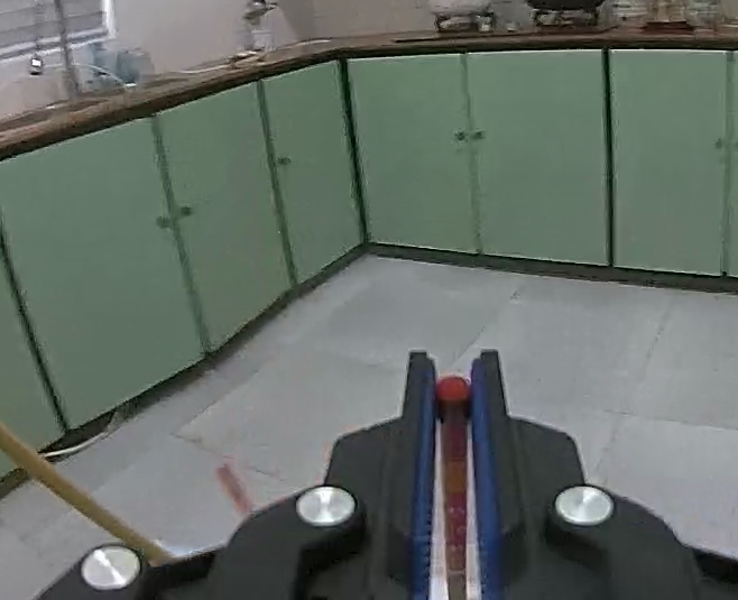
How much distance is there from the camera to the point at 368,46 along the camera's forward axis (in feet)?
7.324

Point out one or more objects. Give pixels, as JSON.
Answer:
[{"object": "red chopstick", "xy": [452, 482]}]

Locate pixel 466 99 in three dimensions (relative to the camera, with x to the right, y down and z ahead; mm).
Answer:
(305, -638, 2113)

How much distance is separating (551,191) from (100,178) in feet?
4.397

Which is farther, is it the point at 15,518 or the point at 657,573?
the point at 15,518

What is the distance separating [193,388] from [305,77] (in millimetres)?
1054

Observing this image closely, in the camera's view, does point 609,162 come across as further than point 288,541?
Yes

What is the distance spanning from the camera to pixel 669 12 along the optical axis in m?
1.782

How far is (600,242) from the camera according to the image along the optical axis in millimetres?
2076

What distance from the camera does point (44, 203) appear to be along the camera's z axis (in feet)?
4.829

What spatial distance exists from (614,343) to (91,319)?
1.365m

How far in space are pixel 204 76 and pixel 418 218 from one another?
0.915 m

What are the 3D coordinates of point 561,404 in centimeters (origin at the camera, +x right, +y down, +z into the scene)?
(45.1, 25.6, 158.6)

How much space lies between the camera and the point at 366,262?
2561mm

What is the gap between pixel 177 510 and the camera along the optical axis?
1.423 metres

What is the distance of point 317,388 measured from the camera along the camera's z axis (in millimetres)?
1820

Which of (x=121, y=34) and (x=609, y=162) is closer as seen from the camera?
(x=609, y=162)

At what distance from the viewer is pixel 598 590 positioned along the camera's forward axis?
0.226 feet
